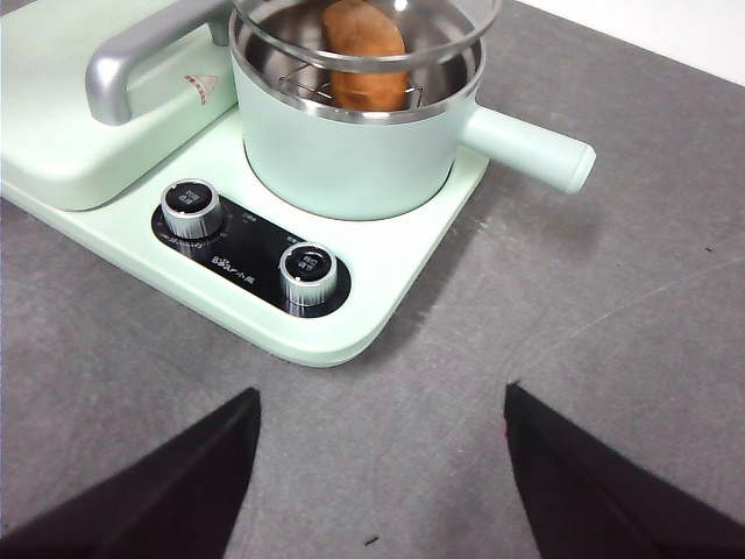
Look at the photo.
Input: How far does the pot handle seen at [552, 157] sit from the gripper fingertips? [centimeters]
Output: My estimate: 23.8 cm.
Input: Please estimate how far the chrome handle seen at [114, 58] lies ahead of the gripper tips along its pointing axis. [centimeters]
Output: Roughly 22.3 cm.
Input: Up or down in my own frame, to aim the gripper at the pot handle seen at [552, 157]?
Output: In the gripper's own frame, the vertical direction toward the pot handle seen at [552, 157] is up.
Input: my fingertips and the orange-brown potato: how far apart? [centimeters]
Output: The orange-brown potato is 27.8 cm away.
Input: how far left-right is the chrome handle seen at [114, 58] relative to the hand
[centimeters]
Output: Estimate: 15.3 cm left.
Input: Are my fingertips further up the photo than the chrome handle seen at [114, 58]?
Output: No.
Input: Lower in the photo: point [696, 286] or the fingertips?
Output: In the photo, the fingertips appear lower than point [696, 286].
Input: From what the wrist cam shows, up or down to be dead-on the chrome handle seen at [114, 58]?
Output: Shift up, then it points at the chrome handle seen at [114, 58].
